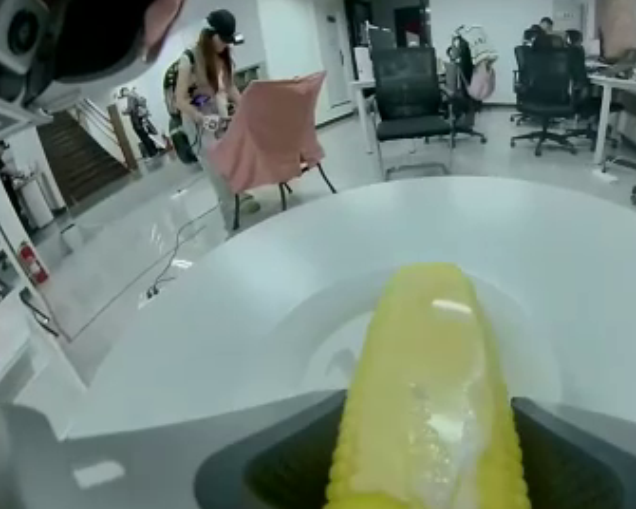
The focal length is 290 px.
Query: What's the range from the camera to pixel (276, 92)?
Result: 1.39 metres, roughly.
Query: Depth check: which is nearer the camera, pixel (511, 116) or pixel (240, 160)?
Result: Closer: pixel (240, 160)
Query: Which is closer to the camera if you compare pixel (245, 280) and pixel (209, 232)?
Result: That would be pixel (245, 280).
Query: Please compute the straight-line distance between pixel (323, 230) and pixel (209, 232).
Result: Around 2.13 metres, point to point.
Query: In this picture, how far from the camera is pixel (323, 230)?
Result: 0.28 metres from the camera.
